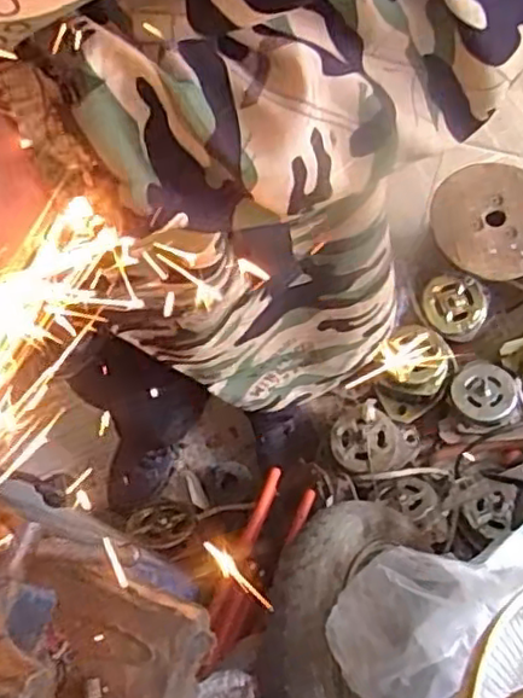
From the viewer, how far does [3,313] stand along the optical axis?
36.7 cm

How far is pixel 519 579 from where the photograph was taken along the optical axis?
803 millimetres

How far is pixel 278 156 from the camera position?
1.034ft

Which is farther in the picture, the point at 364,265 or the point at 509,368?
the point at 509,368

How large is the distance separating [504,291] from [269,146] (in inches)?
47.41

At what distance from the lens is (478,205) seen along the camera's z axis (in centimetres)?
130.0

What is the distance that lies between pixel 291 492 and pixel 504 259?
54.3cm

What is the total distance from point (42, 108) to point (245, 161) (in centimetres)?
8.2

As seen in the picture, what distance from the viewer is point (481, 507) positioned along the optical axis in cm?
117.9

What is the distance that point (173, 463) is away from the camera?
1.36 meters

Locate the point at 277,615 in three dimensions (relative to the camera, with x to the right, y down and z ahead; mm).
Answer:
(22, 299, 858)

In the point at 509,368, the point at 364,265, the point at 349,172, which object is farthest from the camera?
the point at 509,368

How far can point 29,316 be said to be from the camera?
1.221ft

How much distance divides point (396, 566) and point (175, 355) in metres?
0.40

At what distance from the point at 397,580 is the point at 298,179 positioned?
0.61 m

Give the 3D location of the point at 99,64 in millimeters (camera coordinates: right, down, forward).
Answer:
(-60, -107, 281)

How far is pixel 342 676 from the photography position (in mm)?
815

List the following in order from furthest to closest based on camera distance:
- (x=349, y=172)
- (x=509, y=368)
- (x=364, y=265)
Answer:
(x=509, y=368) → (x=364, y=265) → (x=349, y=172)

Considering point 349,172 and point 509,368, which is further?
point 509,368

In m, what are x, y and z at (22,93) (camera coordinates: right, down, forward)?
(-0.092, -0.100, 0.298)

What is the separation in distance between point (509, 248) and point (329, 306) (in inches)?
27.77

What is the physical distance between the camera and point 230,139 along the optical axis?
0.31m
